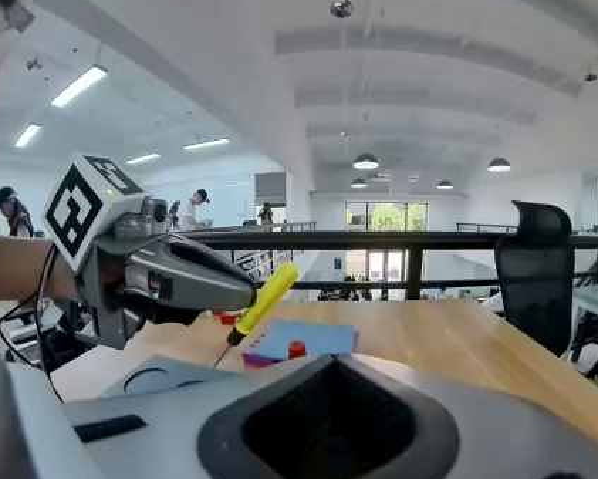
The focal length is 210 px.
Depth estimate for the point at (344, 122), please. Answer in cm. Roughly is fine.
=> The z-distance from the camera to the point at (344, 122) is 501 cm.
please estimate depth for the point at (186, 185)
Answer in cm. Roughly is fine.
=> The estimated depth of the point at (186, 185) from the camera is 592 cm.
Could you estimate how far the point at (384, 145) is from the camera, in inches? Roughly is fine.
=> The point at (384, 145) sits 218 in from the camera.
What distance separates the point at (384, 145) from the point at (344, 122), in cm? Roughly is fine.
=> Taking depth into account, the point at (384, 145) and the point at (344, 122) are 140 cm apart.
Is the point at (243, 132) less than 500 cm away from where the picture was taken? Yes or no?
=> Yes
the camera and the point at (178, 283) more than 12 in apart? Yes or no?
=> No
